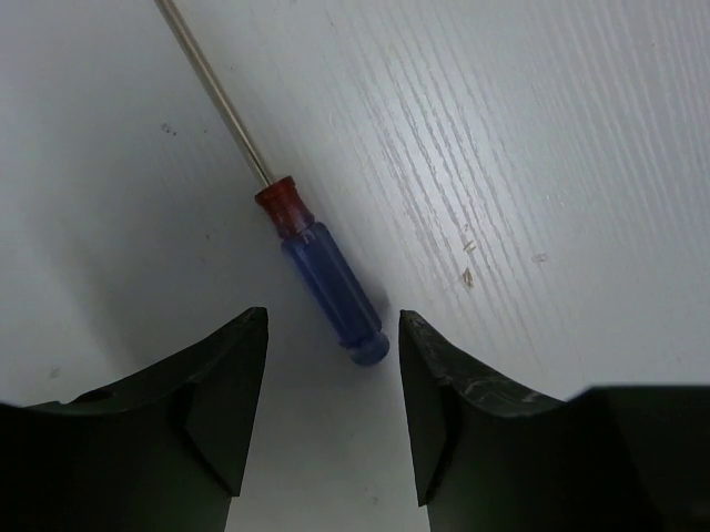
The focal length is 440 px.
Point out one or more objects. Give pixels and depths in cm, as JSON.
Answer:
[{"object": "screwdriver", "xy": [327, 283], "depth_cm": 15.2}]

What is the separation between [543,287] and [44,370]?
0.196m

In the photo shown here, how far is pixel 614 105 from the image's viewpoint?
0.507 ft

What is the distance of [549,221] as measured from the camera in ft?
0.535

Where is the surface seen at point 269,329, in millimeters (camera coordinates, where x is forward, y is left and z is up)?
(167, 30, -23)

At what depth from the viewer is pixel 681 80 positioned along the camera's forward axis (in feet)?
0.504

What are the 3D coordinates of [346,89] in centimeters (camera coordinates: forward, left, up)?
(14.9, 0.0, 6.2)

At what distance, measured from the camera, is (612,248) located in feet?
0.547

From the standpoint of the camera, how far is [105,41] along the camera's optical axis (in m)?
0.142

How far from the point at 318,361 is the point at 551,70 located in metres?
0.136

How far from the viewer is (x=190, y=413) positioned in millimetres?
79

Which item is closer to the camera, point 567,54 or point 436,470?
point 436,470

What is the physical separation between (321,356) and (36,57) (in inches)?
5.61

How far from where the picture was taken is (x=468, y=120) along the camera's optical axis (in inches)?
6.04

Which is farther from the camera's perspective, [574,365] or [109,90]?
[574,365]

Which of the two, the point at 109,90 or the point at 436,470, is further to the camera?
the point at 109,90

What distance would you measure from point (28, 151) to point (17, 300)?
0.055m

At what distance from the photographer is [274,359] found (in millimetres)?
170
